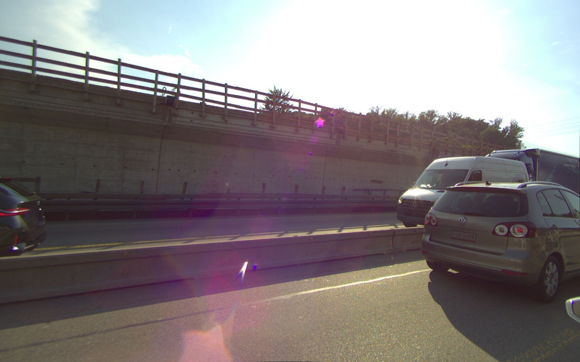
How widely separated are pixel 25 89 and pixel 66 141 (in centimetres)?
228

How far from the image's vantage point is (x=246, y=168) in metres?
16.8

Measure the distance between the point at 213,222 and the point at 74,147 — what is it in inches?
297

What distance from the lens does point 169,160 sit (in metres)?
14.6

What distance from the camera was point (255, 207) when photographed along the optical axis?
14107 millimetres

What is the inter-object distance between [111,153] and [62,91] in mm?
2910

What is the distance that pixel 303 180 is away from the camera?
18.9 meters

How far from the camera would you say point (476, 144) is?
2764 cm

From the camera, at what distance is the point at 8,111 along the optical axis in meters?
11.1

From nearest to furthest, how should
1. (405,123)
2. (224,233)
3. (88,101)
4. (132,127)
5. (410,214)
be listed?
(410,214) < (224,233) < (88,101) < (132,127) < (405,123)

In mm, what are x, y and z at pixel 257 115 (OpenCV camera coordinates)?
(-1879, -3491, 15937)

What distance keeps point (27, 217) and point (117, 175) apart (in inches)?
407

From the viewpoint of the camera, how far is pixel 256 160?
1708 cm

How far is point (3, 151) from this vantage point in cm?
1153

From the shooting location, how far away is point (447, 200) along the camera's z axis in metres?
3.97

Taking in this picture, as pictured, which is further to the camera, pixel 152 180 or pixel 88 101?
pixel 152 180

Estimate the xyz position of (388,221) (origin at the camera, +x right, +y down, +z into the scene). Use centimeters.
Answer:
(384, 145, 1184)

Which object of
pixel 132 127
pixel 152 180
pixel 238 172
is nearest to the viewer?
pixel 132 127

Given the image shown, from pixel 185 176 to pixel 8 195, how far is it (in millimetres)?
11063

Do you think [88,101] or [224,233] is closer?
[224,233]

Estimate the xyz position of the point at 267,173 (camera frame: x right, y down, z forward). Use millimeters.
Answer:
(-1443, -559, 17504)

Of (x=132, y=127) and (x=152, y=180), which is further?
(x=152, y=180)

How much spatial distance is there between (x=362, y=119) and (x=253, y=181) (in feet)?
27.4
